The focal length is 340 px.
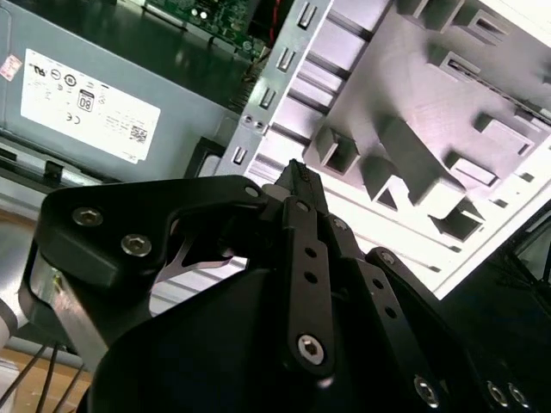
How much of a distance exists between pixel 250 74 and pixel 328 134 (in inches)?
4.68

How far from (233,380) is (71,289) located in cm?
4.0

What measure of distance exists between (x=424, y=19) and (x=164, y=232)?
0.31 metres

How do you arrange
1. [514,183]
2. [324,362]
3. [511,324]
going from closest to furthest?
[324,362]
[514,183]
[511,324]

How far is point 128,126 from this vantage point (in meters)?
0.21

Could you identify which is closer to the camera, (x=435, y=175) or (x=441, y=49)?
(x=435, y=175)

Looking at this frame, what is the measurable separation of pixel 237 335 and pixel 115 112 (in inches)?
7.08

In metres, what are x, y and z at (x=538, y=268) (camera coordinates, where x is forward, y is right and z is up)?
(1.251, 0.979, -0.242)

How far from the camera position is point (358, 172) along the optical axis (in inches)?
15.08

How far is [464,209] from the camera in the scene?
0.36 meters

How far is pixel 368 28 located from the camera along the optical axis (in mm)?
313

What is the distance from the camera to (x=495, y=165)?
1.220 feet

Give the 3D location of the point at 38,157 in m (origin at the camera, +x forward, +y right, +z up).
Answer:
(0.212, -0.149, 0.029)

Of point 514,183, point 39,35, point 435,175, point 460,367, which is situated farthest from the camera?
point 514,183

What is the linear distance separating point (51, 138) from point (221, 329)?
0.673 feet

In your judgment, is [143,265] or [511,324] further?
[511,324]

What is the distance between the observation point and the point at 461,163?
361 mm

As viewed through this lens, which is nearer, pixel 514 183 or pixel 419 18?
pixel 419 18

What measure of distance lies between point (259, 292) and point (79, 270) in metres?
0.04

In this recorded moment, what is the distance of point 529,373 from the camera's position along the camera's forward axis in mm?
1964

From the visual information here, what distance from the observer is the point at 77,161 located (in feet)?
0.72

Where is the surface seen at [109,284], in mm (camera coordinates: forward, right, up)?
(71, -35, -17)

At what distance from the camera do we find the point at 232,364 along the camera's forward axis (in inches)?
2.51
